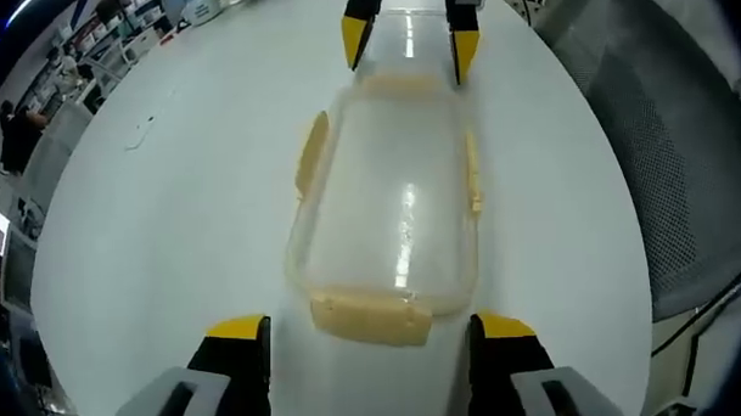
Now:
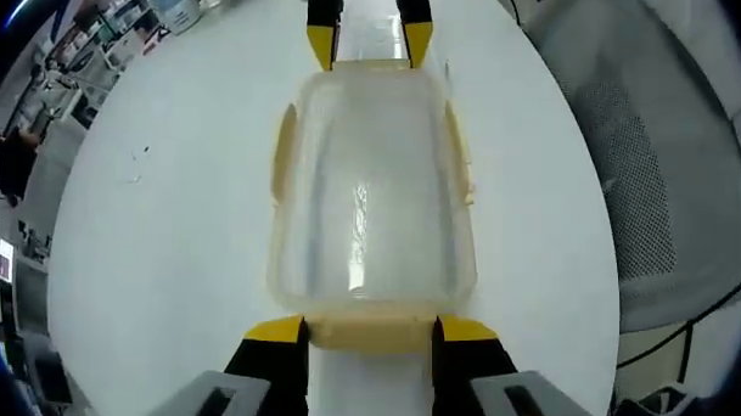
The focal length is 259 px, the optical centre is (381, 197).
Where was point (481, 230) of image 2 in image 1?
[507, 196]
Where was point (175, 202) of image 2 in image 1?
[175, 167]
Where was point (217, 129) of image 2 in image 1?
[229, 101]
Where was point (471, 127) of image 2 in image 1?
[490, 103]
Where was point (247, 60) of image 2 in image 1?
[266, 45]
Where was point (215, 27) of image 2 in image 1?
[235, 21]
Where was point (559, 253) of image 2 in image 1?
[589, 226]
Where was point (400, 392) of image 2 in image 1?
[415, 387]
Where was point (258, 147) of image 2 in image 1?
[270, 114]
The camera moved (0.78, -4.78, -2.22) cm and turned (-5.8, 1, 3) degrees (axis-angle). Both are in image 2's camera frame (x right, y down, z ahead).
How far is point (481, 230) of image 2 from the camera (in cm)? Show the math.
Match in image 1: (507, 196)
Lens distortion: too large to triangulate
Depth by eye ≈ 18.9 cm
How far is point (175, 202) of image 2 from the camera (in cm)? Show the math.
Match in image 1: (175, 167)
Lens distortion: too large to triangulate
Depth by eye ≈ 22.8 cm
